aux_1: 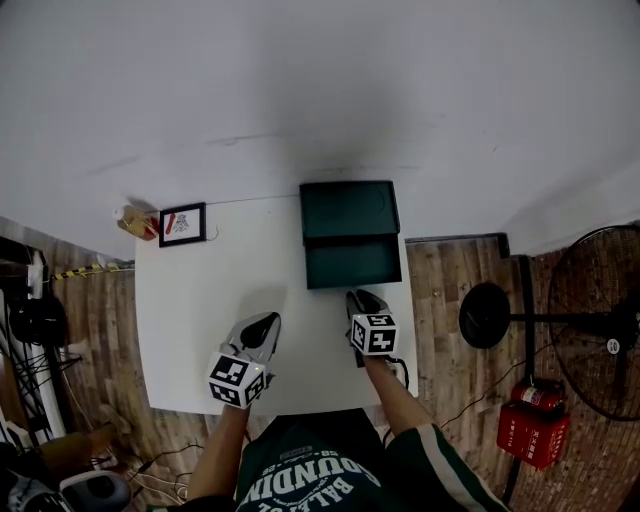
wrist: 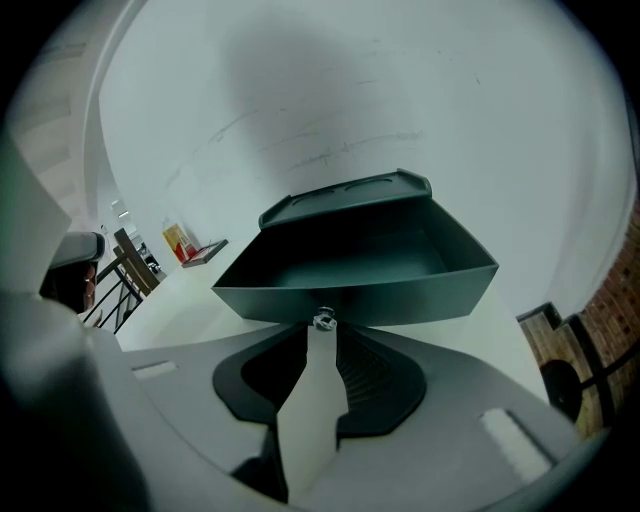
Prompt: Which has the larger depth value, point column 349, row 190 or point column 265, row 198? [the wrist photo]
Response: point column 265, row 198

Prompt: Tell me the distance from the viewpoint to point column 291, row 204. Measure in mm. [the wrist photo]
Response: 273 millimetres

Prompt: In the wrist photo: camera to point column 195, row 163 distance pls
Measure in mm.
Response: 311 millimetres

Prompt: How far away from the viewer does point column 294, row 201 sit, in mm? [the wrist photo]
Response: 287 millimetres

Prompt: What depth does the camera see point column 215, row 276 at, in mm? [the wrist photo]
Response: 294 millimetres

